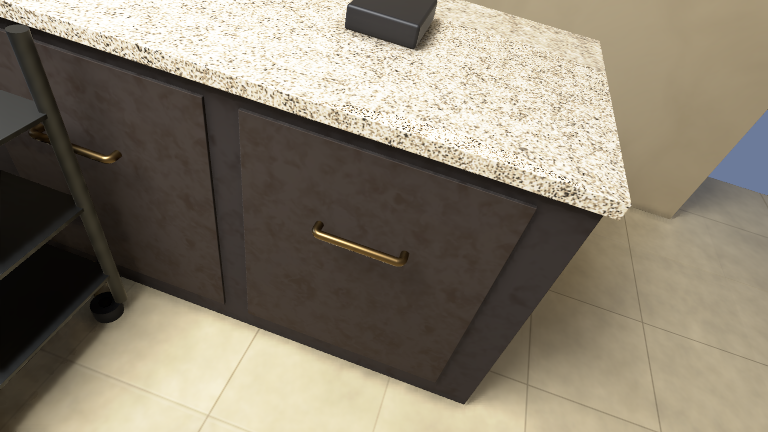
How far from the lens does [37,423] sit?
1.16 metres

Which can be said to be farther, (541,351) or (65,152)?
(541,351)

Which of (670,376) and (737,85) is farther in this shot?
(737,85)

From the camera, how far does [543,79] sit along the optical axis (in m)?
1.08

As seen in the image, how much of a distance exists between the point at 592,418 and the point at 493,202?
1016mm

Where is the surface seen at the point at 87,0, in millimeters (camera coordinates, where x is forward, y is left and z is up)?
(939, 622, 452)

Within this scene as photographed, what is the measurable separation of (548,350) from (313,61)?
1288mm

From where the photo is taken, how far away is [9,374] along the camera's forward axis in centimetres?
105.5

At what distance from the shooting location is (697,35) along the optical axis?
1773 mm

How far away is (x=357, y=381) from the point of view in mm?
1399

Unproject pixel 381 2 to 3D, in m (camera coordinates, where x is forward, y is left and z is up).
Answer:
(1.079, 0.006, 0.515)

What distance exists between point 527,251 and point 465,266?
141 mm

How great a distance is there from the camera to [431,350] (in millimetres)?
1252

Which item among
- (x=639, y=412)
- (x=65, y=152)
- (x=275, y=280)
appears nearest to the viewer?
(x=65, y=152)

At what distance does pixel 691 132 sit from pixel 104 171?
7.512 ft

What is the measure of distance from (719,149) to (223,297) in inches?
86.18

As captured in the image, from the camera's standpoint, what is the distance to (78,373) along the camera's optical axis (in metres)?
1.27

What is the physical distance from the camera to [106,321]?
1378mm

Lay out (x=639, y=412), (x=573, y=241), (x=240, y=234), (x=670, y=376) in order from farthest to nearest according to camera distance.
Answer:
(x=670, y=376) > (x=639, y=412) > (x=240, y=234) > (x=573, y=241)

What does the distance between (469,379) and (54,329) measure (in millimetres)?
1122

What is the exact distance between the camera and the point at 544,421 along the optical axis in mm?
1419

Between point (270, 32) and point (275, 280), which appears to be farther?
point (275, 280)

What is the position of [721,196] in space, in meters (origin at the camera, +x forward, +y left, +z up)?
(2.580, -1.946, 0.112)
